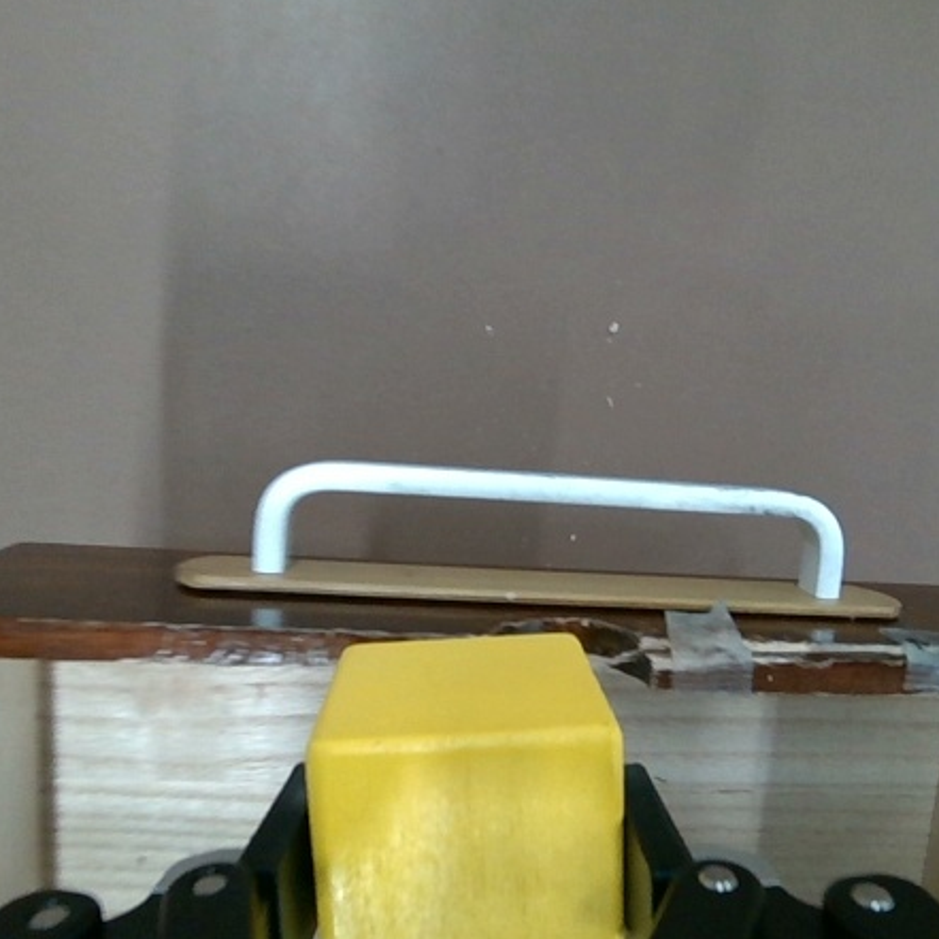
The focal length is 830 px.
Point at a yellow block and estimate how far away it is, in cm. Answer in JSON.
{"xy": [463, 835], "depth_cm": 12.6}
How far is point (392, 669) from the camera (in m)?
0.15
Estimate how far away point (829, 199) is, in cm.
36.3
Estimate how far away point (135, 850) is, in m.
0.26
